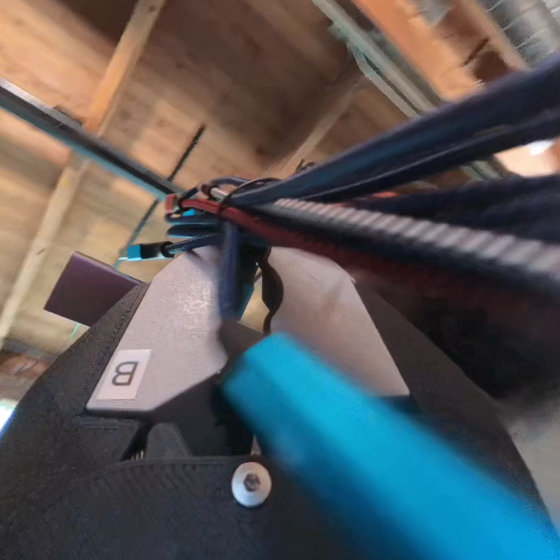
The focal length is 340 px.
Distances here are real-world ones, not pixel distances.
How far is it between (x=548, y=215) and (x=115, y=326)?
111 millimetres

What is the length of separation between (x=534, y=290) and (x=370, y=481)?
44 mm

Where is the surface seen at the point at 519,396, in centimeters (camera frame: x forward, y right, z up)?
(26.4, 17.0, -8.2)

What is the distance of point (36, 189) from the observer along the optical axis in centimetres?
253.8

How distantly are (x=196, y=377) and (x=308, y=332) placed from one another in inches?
1.09

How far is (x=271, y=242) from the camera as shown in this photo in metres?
0.101

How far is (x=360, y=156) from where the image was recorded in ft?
0.259

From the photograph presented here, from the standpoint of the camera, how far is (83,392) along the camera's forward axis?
66mm

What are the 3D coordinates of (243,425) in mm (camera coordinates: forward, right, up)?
(69, -8, -28)

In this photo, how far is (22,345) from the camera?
12.277 ft

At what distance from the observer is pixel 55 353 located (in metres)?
3.899

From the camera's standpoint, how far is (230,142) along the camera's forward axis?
8.109ft

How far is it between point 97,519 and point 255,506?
0.071 ft

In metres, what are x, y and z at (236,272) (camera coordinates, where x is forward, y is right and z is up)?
(0.098, -0.013, 0.003)

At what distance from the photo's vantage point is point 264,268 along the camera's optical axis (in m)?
0.103

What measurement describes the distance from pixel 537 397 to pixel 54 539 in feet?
0.976

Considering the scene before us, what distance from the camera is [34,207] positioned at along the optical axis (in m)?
2.645
